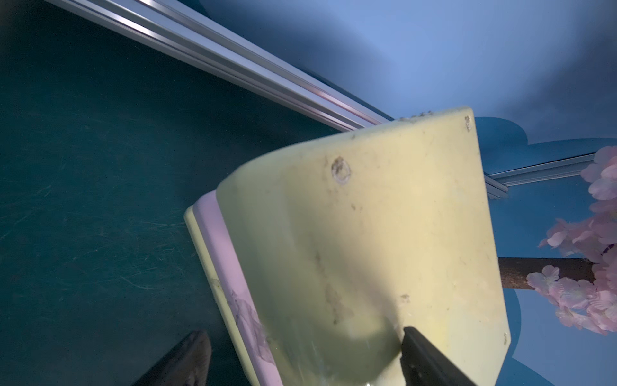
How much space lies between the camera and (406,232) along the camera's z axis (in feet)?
0.331

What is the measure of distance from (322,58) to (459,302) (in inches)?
11.40

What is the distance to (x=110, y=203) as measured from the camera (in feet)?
0.715

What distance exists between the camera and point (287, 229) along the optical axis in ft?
0.248

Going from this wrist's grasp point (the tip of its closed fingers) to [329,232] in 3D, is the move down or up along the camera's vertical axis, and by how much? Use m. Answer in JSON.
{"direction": "up", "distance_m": 0.040}

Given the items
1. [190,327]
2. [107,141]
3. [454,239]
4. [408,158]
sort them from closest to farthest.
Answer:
[408,158] → [454,239] → [107,141] → [190,327]

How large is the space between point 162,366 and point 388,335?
83 mm

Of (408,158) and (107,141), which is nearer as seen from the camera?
(408,158)

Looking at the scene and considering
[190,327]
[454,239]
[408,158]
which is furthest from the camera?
[190,327]

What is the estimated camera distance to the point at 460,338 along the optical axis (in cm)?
12.5

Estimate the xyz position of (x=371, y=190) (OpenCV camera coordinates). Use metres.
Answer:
(0.027, -0.004, 0.089)

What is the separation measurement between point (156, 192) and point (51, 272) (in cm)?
10.3

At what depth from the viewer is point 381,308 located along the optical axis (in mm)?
87

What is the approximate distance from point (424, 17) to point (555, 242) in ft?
1.162

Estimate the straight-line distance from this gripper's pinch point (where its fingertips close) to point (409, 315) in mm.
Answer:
47

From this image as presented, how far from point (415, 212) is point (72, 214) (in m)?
0.290

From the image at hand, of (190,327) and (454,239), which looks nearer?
(454,239)

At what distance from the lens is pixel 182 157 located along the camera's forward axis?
257 millimetres

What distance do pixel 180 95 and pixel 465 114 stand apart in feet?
0.959

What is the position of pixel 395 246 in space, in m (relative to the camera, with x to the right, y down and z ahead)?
(0.040, 0.019, 0.095)

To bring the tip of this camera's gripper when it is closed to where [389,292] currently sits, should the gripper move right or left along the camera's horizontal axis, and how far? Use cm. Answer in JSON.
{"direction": "right", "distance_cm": 3.5}

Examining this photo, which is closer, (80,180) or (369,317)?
(369,317)

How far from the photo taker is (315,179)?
7.6 centimetres

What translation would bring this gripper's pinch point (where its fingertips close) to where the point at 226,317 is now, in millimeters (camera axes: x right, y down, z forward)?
(-94, 80, 163)

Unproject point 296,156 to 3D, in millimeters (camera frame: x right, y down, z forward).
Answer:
(-3, -14, 76)

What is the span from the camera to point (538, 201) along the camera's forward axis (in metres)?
0.573

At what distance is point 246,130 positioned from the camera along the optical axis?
0.304 m
